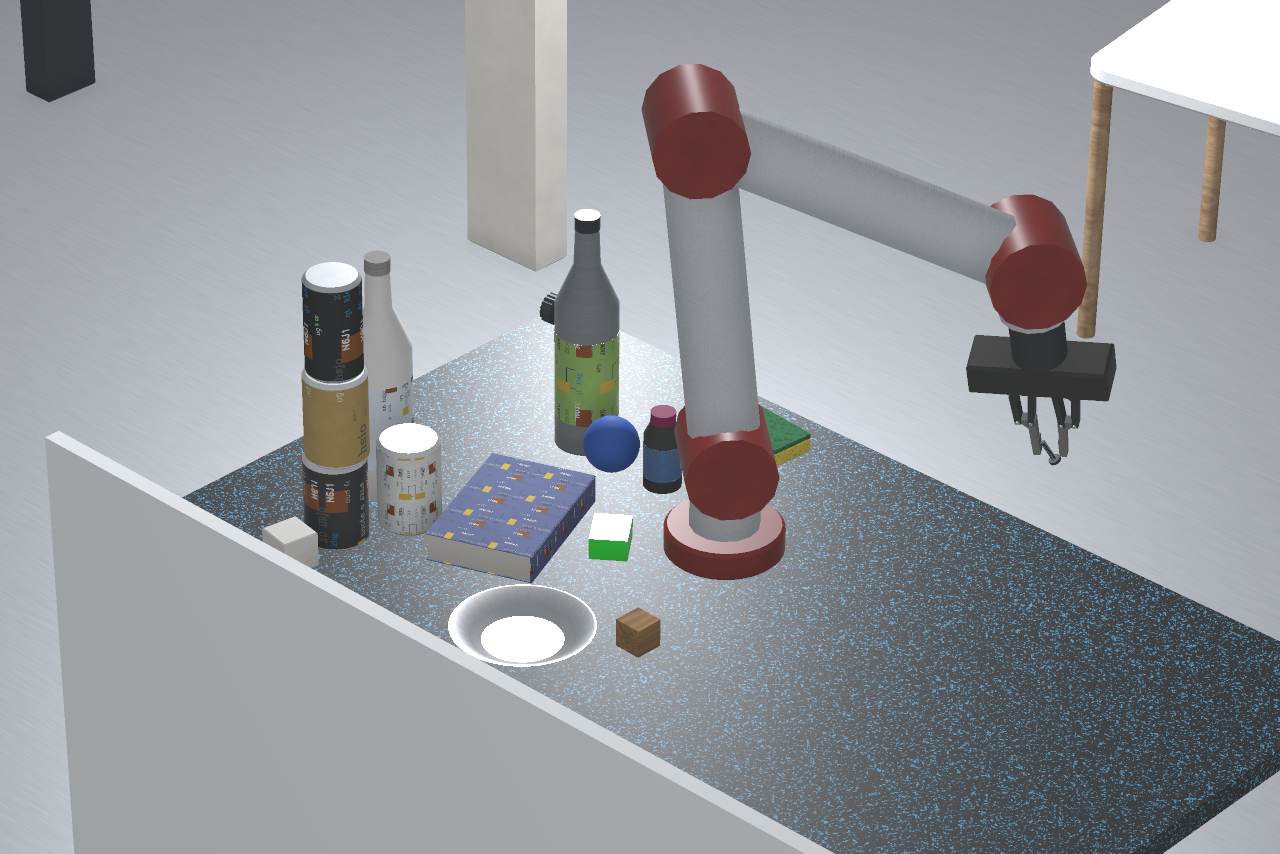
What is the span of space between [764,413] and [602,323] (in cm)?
25.1

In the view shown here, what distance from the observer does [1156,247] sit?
6.863 metres

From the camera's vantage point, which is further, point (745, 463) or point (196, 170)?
point (196, 170)

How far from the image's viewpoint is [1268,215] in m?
6.959

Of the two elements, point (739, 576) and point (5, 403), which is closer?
point (739, 576)

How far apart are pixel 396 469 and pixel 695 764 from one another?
564 millimetres

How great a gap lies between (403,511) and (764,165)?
24.71 inches

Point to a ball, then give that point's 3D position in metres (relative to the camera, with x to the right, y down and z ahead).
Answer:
[611,444], at (-0.033, 0.020, 5.056)

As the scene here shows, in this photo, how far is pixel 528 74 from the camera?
21.672 feet

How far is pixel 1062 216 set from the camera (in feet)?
15.603

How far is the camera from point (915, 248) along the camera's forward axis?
4689 millimetres

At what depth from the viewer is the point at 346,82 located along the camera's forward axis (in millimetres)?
7336

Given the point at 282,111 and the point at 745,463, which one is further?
the point at 282,111

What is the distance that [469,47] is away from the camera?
6.678 m

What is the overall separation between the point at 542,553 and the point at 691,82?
589mm

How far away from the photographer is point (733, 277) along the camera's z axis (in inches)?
186.60

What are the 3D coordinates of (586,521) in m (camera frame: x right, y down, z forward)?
(-0.061, 0.109, 5.006)

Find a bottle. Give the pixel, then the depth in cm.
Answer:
(661, 452), 502.9 cm

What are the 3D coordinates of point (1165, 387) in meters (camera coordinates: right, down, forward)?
(0.782, -0.059, 6.488)
